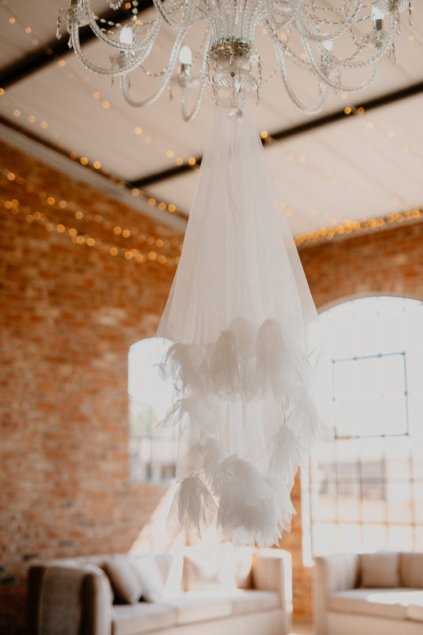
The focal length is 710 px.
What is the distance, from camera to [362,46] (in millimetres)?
2627

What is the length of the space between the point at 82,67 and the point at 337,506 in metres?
4.75

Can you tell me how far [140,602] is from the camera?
536 cm

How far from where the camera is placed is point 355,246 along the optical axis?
23.0 feet

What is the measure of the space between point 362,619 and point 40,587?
246 cm

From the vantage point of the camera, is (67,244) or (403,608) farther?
(67,244)

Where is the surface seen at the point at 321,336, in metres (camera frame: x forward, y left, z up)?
(2.46, -0.38, -0.06)

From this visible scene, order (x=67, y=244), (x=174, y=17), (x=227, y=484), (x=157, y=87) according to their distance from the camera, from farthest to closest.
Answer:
(x=67, y=244) > (x=157, y=87) > (x=174, y=17) > (x=227, y=484)

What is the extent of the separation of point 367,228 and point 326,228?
16.2 inches

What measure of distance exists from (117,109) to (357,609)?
4275 millimetres

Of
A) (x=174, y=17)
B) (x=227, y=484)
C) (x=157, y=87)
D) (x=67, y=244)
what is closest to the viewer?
(x=227, y=484)

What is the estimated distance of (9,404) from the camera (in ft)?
18.5

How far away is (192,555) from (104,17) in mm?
4275

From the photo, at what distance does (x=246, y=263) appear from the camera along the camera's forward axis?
7.93 ft

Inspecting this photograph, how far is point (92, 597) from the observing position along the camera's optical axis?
188 inches

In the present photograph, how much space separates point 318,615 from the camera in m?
5.74

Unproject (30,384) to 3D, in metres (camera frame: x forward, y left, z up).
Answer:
(5.81, 1.48, -0.55)

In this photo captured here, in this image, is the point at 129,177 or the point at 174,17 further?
the point at 129,177

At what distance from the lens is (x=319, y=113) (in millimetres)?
5090

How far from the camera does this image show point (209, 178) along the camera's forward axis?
2580mm

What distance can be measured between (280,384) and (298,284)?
427mm

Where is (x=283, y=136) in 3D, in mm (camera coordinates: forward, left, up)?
(5414, -551, 1385)

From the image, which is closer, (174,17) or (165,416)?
(165,416)
